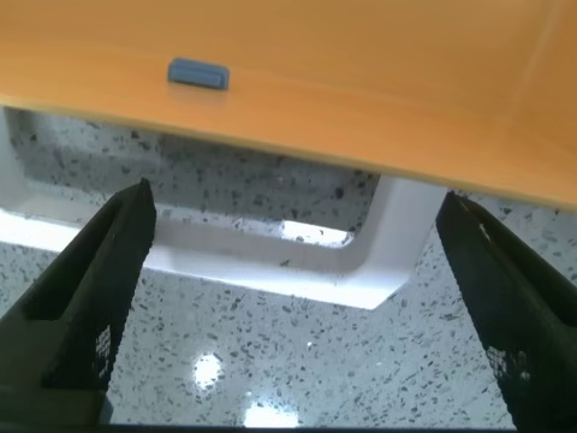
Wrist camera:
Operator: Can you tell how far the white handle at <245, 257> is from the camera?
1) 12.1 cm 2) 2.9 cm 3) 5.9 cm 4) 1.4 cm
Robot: 1
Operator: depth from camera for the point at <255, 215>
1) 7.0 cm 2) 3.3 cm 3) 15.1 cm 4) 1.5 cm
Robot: 3
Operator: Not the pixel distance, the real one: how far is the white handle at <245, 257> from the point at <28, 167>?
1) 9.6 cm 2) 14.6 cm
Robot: 1
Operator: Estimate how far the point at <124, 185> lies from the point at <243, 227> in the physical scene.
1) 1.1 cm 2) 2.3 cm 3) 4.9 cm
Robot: 3
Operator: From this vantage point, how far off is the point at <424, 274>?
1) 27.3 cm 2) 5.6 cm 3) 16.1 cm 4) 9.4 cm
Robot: 3
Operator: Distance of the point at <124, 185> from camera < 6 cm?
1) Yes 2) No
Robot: 2
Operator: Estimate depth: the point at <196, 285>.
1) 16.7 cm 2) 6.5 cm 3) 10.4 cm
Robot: 1
